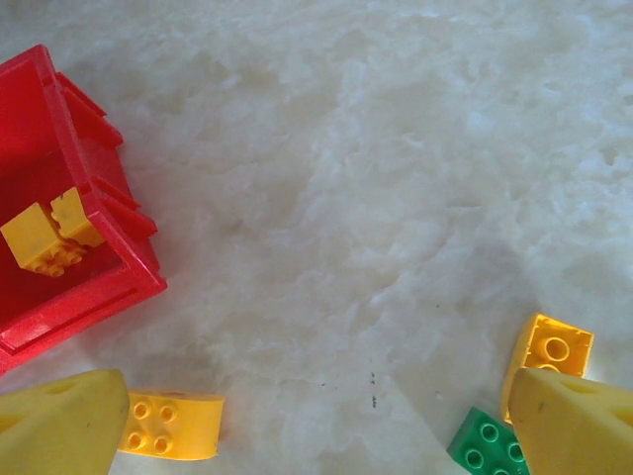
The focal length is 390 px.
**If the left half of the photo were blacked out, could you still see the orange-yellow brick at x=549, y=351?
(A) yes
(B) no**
A

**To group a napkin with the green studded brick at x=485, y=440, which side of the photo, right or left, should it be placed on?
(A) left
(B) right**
B

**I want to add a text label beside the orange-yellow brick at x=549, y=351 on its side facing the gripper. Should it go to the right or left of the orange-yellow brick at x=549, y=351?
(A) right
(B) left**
B

